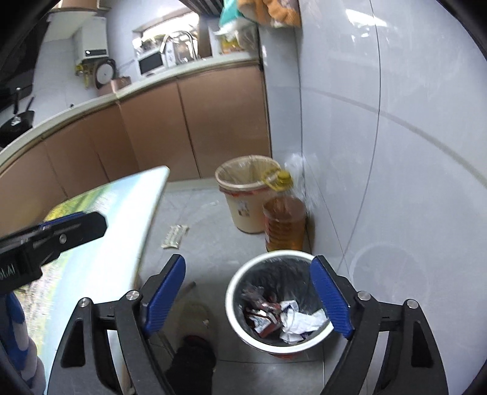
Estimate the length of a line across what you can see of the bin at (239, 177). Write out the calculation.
True size ≈ 34.0 cm
Opposite edges: (236, 226), (250, 155)
Size in the image = sqrt((250 - 236)^2 + (226 - 155)^2) = 72 px
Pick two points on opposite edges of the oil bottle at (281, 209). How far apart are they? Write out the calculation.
True size ≈ 14.6 cm
Opposite edges: (263, 210), (305, 209)
Size in the image = sqrt((305 - 263)^2 + (210 - 209)^2) = 42 px
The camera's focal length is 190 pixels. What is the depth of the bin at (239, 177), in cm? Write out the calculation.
Depth = focal length * true size / size in the image = 190 * 34.0 / 72 = 89.7 cm
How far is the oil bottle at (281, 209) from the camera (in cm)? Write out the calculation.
Depth = focal length * true size / size in the image = 190 * 14.6 / 42 = 66.0 cm
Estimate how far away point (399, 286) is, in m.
0.156
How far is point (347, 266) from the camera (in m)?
0.341
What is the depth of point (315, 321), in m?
0.358
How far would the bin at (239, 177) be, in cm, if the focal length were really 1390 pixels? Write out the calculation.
Depth = focal length * true size / size in the image = 1390 * 34.0 / 72 = 656.4 cm
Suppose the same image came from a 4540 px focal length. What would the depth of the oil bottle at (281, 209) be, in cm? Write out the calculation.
Depth = focal length * true size / size in the image = 4540 * 14.6 / 42 = 1578.2 cm
